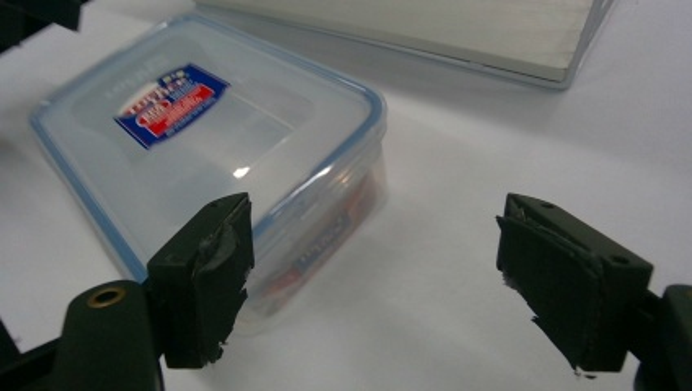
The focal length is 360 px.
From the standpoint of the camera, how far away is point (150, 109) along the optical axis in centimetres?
18.8

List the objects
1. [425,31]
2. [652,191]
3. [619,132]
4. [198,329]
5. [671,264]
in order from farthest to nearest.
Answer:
[425,31] → [619,132] → [652,191] → [671,264] → [198,329]

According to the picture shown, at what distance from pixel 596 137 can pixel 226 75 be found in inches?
8.30

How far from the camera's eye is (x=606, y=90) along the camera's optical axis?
0.719 ft

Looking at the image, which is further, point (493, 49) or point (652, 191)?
point (493, 49)

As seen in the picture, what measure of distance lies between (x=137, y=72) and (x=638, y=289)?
245mm

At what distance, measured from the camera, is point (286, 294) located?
0.188 m

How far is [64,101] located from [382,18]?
0.764 feet

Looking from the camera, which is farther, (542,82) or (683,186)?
(542,82)

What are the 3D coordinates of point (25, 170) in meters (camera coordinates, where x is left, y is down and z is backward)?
(0.265, -0.021, -0.292)

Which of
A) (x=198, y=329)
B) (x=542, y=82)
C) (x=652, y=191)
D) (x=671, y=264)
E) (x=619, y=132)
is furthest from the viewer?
(x=542, y=82)

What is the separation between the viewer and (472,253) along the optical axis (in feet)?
0.590

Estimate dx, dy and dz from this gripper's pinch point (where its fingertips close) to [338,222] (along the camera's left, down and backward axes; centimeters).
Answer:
(1.3, 0.9, -8.4)

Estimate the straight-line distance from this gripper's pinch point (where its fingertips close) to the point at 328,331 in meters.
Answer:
0.087

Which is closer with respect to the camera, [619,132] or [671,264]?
[671,264]

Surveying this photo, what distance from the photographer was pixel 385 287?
7.08 inches

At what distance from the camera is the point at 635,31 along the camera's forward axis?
241mm

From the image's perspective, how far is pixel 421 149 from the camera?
0.224m

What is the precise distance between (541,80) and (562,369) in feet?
0.557

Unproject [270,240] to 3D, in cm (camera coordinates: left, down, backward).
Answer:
(3.0, 1.8, -14.2)

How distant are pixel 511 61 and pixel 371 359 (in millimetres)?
201

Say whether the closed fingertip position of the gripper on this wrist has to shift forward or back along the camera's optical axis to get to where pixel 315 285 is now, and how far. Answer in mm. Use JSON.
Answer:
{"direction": "forward", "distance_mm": 75}

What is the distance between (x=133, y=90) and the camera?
20.1 cm

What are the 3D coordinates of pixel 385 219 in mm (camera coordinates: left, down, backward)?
(-23, 14, -201)

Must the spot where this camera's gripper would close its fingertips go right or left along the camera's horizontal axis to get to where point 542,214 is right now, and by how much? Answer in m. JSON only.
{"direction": "right", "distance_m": 0.037}

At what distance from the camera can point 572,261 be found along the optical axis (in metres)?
0.069

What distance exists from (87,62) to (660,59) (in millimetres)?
503
